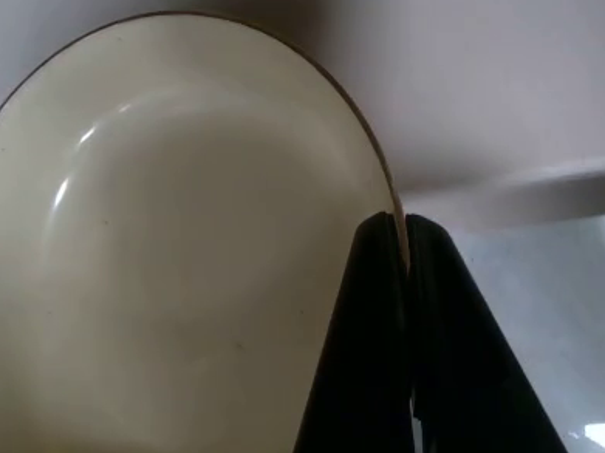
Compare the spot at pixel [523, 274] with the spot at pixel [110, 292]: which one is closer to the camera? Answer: spot at pixel [110, 292]
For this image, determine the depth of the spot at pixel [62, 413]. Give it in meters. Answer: 0.155
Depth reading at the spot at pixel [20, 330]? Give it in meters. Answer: 0.160
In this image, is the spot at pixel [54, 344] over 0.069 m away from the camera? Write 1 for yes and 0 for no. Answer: 1
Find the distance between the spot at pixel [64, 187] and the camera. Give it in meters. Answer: 0.167
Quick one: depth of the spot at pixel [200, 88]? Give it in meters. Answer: 0.154
